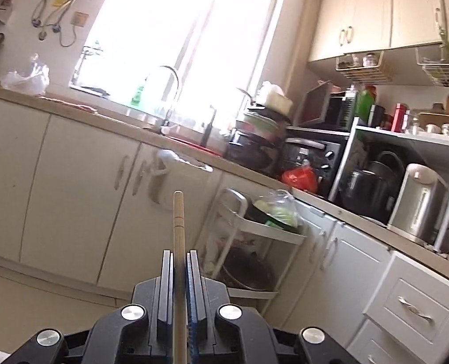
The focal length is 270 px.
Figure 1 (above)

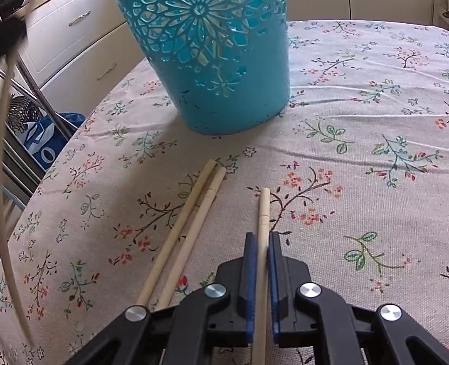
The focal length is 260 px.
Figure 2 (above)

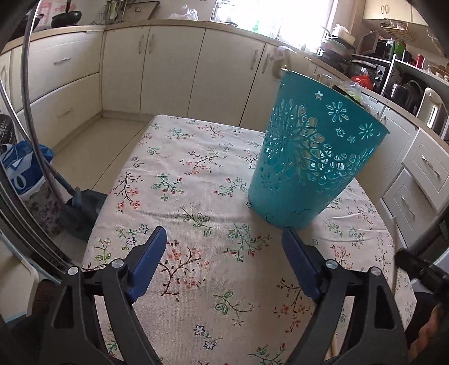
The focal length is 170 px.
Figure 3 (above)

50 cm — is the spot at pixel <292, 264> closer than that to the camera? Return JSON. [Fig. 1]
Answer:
{"result": false}
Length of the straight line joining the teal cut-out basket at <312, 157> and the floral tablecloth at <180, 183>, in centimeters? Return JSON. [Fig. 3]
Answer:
{"result_cm": 15.0}
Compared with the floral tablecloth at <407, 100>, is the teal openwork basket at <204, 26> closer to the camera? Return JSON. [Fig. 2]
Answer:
{"result": true}
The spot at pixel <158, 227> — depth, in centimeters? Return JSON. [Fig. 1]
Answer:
{"result_cm": 109.2}
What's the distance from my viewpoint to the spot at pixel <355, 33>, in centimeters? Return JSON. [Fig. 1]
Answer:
{"result_cm": 134.3}
